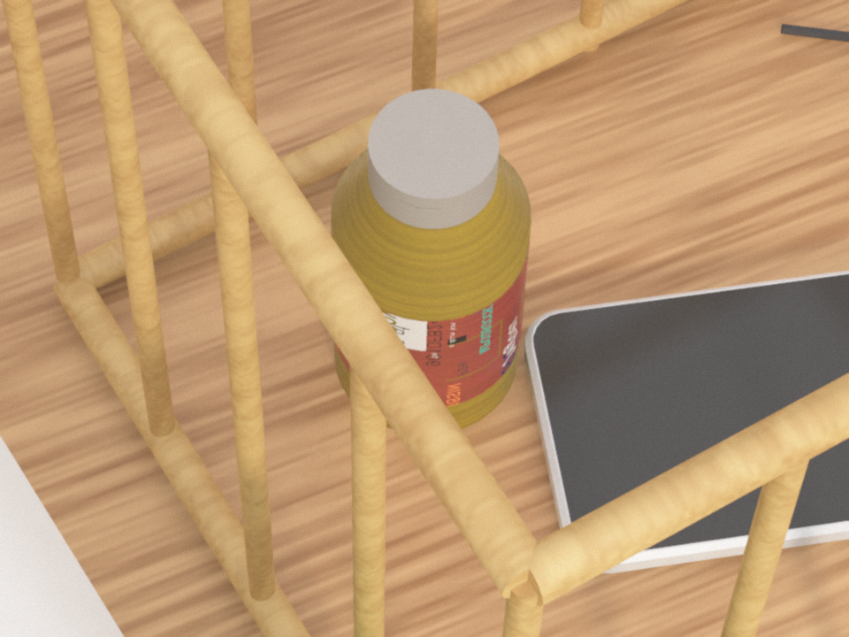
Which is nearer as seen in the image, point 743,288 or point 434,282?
point 434,282

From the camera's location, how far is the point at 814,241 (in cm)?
73.4

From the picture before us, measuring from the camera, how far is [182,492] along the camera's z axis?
0.684 m

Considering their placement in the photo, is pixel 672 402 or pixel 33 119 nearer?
pixel 33 119

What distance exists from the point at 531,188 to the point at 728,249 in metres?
0.055

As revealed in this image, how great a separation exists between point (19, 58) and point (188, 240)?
0.361 ft

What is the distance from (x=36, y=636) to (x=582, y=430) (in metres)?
0.384

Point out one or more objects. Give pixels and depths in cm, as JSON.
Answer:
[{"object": "bottle", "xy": [439, 244], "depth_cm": 63.6}]

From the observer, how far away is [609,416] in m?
0.698

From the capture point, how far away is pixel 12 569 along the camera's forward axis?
1.025 feet

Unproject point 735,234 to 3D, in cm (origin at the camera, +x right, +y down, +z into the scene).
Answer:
(8.3, -2.2, 73.5)

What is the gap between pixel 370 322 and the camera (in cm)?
46.8

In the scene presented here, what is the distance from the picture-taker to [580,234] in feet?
2.408

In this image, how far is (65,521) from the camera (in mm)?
690

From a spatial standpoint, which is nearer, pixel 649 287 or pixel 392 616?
pixel 392 616

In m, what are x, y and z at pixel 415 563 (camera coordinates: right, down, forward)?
(-0.002, 0.061, 0.686)

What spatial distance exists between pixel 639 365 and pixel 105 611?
365 millimetres

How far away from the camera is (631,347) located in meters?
0.708
